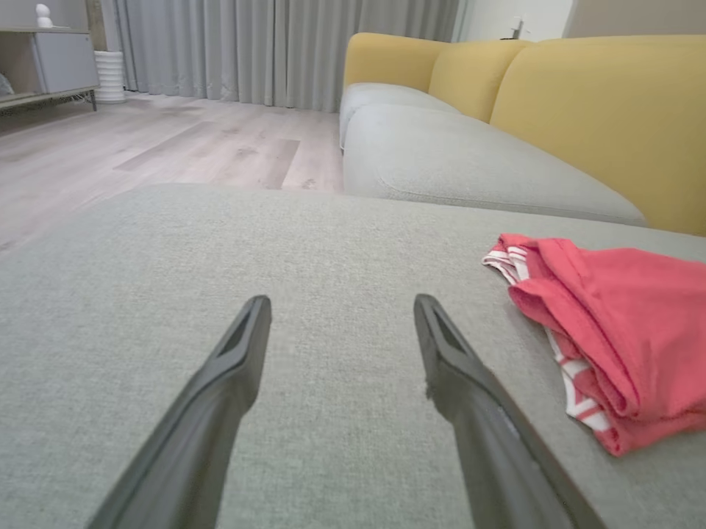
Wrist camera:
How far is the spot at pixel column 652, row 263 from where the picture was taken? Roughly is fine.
The spot at pixel column 652, row 263 has a depth from the camera of 10 inches.

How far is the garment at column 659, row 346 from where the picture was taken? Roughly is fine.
The garment at column 659, row 346 has a depth from the camera of 8 inches.

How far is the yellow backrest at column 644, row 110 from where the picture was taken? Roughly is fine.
The yellow backrest at column 644, row 110 has a depth from the camera of 31 inches.

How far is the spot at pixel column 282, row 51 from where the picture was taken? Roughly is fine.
The spot at pixel column 282, row 51 has a depth from the camera of 128 inches.

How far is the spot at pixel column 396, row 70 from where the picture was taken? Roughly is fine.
The spot at pixel column 396, row 70 has a depth from the camera of 101 inches.

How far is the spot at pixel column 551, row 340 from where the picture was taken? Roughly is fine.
The spot at pixel column 551, row 340 has a depth from the camera of 9 inches.

